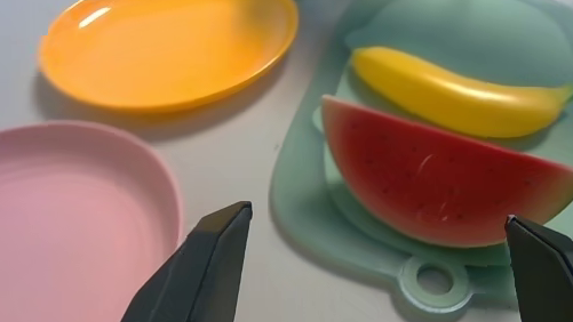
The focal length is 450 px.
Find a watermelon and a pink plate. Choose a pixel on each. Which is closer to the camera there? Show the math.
Watermelon: pixel (446, 187), depth ~ 21.1 cm
Pink plate: pixel (78, 202), depth ~ 27.6 cm
Compare the depths: 21.1 < 27.6
Answer: watermelon
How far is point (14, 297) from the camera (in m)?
0.237
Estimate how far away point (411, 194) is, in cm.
22.1
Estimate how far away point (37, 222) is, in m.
0.268
